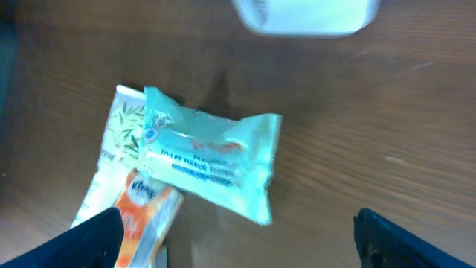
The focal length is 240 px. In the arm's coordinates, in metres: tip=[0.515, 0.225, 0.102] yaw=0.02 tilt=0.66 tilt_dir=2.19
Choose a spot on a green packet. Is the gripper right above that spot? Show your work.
Green packet: at (207, 152)
Where the gripper would land: (289, 190)
Gap right in the picture: about -0.052 m
Gap up in the picture: about 0.030 m
Picture right, in the arm's axes = (cos(yaw), sin(yaw)) = (cos(0.02), sin(0.02)) = (1.000, 0.020)
Picture up, in the arm's axes = (-sin(yaw), cos(yaw)) = (-0.020, 1.000)
Move = gap right * picture right + gap up * picture up = -0.052 * (1.000, 0.020) + 0.030 * (-0.020, 1.000) = (-0.053, 0.029) m
New position = tip + move = (0.515, 0.225) + (-0.053, 0.029) = (0.462, 0.254) m
Length of the move = sqrt((-0.053)^2 + 0.029^2) = 0.060 m
Lined up (within 0.02 m)? 0.060 >= 0.02, so no
